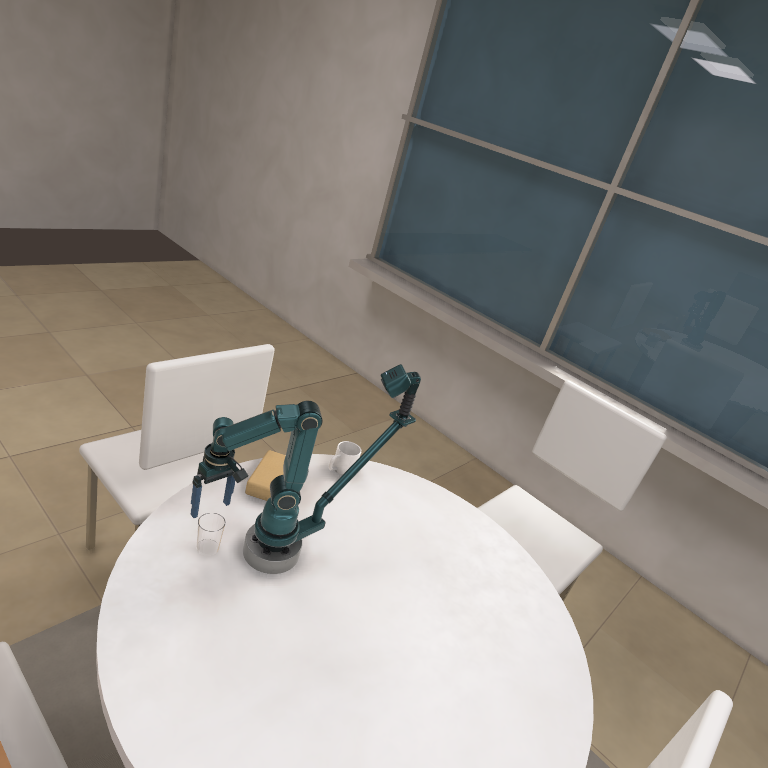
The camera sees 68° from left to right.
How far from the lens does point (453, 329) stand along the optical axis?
3480mm

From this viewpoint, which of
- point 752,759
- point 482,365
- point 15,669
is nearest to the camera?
point 15,669

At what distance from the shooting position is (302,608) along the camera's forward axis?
4.508 feet

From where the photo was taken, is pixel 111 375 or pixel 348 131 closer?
pixel 111 375

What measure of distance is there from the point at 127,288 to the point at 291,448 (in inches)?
140.54

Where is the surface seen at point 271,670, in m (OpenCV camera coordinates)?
(-0.240, 0.612, 1.217)

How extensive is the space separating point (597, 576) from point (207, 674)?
2.257 metres

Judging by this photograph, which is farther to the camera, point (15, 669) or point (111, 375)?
point (111, 375)

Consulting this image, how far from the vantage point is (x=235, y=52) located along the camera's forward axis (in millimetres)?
4370

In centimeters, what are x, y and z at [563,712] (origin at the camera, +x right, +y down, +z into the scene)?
(41.4, 75.8, 131.5)

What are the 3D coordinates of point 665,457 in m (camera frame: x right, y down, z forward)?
(1.371, 0.358, 2.776)

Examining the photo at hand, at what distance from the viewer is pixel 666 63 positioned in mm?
2374

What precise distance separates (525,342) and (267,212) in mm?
2461

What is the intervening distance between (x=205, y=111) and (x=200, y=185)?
60.0 centimetres

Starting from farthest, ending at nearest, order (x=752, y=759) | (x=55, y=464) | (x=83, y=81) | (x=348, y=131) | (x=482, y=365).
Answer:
(x=83, y=81)
(x=348, y=131)
(x=482, y=365)
(x=55, y=464)
(x=752, y=759)

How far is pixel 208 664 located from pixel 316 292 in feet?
10.880

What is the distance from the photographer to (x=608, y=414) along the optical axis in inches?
84.17

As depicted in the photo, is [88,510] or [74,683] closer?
[74,683]

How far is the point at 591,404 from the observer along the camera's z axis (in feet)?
7.137

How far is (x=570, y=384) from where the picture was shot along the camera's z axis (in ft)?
7.293

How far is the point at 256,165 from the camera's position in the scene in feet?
14.598

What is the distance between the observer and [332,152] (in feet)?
12.741

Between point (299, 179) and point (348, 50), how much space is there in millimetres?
909
